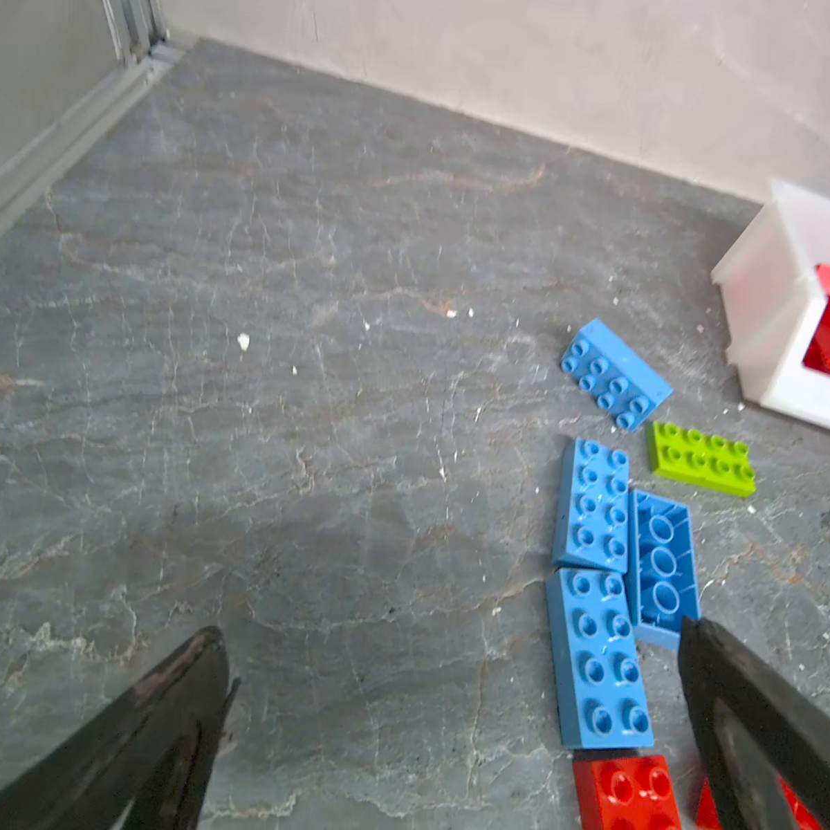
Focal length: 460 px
(1) Applying a synthetic depth-of-field filter focused right near the lens, which would lose less detail, the flat green brick at (x=701, y=460) or the red brick at (x=627, y=790)?
Solution: the red brick
(2) Suppose a sound pulse were emitted from the camera. Which would it hit later, the flat green brick at (x=701, y=460) or the red brick at (x=627, y=790)?
Solution: the flat green brick
(3) With y measured downward from the top of the image, whose center has the higher y number, the upturned blue brick at (x=662, y=568) or the red brick at (x=627, y=790)?
Solution: the red brick
